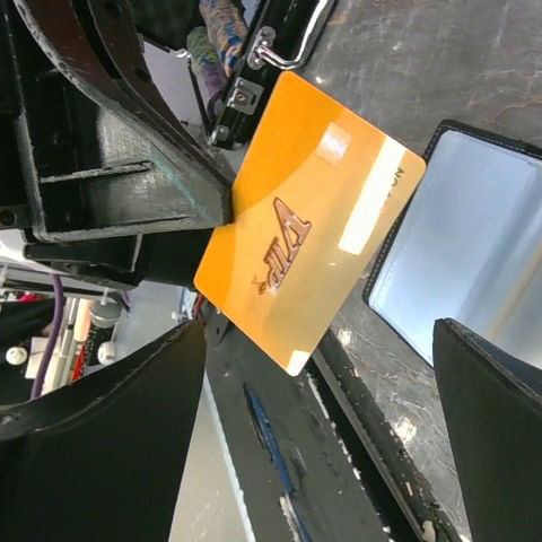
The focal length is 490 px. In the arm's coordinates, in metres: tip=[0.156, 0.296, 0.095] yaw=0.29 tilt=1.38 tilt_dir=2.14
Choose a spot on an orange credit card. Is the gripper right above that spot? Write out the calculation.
Orange credit card: at (326, 181)
Going straight down, the gripper lands at: (328, 330)
Offset right in the image ≈ 0.017 m
Offset up in the image ≈ 0.040 m
Image right, in the arm's axes = (cos(yaw), sin(yaw)) = (cos(0.29), sin(0.29)) = (0.958, 0.286)
Image up, in the arm's axes = (-sin(yaw), cos(yaw)) = (-0.286, 0.958)
Move = offset right × image right + offset up × image up = 0.017 × (0.958, 0.286) + 0.040 × (-0.286, 0.958) = (0.005, 0.043) m
New position = tip + move = (0.156, 0.296) + (0.005, 0.043) = (0.161, 0.339) m
Distance to move = √(0.005² + 0.043²) = 0.043 m
Lined up (within 0.02 m)? 0.043 ≥ 0.02, so no
